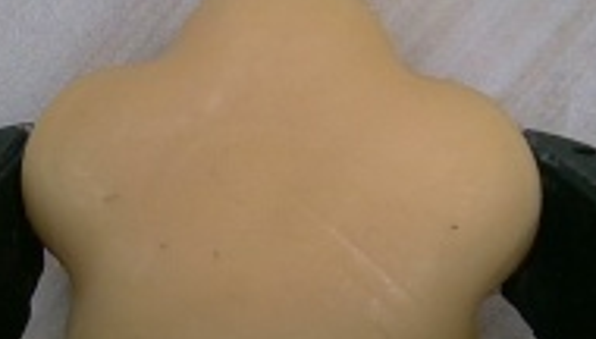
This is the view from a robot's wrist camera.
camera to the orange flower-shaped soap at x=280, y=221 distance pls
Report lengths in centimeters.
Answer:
Somewhere near 6.9 cm.
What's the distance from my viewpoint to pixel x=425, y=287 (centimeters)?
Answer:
Estimated at 6.9 cm.
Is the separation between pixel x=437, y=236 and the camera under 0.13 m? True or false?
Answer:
true
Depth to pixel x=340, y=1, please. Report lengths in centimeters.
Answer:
Pixel x=340, y=1 sits about 7.8 cm away.
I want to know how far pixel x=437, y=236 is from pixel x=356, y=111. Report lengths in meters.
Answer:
I get 0.015 m.
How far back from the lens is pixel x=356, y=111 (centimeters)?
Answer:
Looks like 7.2 cm.
